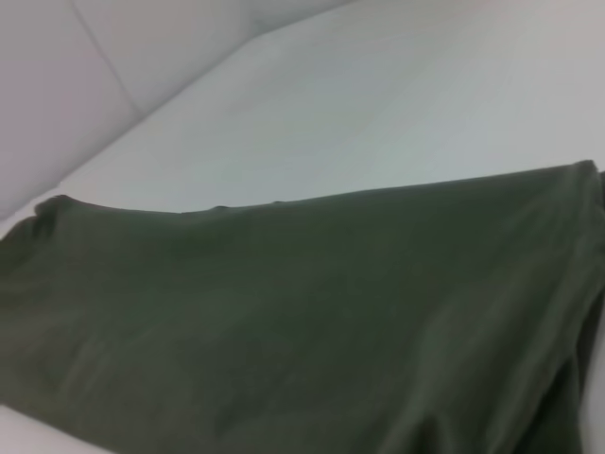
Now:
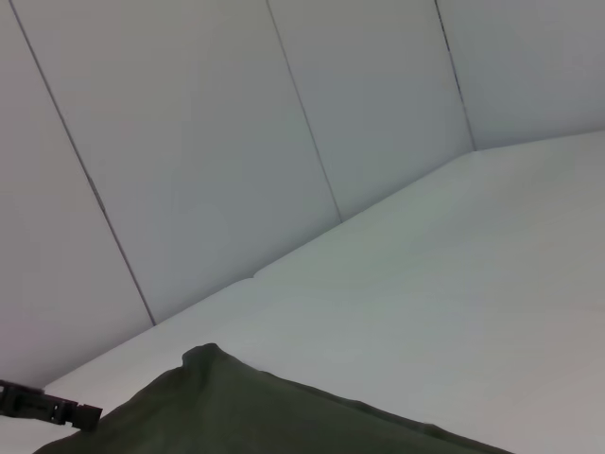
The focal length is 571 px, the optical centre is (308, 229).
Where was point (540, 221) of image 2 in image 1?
[310, 81]
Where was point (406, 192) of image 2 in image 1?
[202, 82]
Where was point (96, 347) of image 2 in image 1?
out of view
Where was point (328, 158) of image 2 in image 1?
[114, 55]
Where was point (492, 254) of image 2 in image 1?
[271, 115]
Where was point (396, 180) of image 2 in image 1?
[191, 71]
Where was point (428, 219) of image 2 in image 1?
[221, 100]
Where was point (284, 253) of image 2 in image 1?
[87, 158]
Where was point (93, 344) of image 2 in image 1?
out of view
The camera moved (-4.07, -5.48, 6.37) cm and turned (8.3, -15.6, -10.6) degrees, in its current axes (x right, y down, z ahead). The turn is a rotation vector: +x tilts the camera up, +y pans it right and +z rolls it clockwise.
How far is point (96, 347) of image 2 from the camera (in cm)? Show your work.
In image 1: out of view, so can't triangulate
Depth ≈ 80.2 cm
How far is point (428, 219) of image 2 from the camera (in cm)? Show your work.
In image 1: (221, 100)
Lens distortion: small
Without the rotation = (221, 100) rotated by (-8.3, 15.6, 10.6) degrees = (394, 186)
Disparity in x = 394 − 428 = -34 px
Pixels from centre = 394 − 308 = 86 px
Depth = (focal length × move right − pixels from centre × move ahead) ÷ disparity = (571 × (-4.07) − 86 × 6.37) ÷ (-34) = (-2323.97 − 547.82) ÷ (-34) = -2871.79 ÷ (-34) = 84.5 cm
